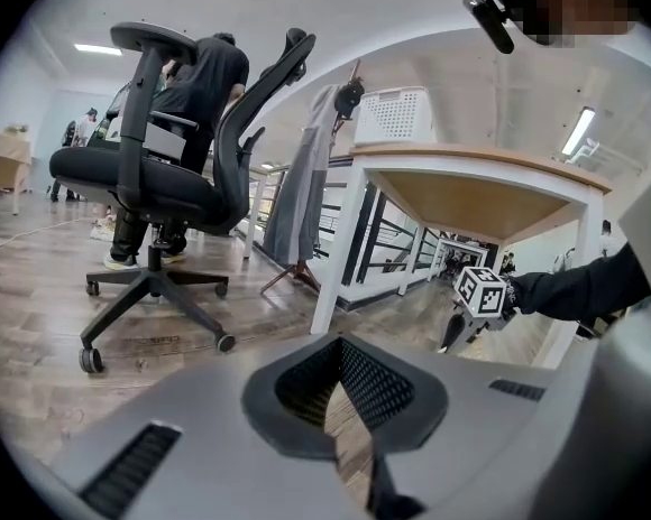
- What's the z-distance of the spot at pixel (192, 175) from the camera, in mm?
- 310 millimeters
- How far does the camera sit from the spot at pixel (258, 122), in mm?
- 2555 millimeters
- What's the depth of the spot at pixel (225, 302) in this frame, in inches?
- 28.8 inches
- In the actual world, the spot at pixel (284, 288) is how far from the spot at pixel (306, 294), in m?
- 0.146 meters
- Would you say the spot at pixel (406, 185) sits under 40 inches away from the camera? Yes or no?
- Yes
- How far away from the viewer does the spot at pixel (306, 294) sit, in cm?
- 104.9 centimeters
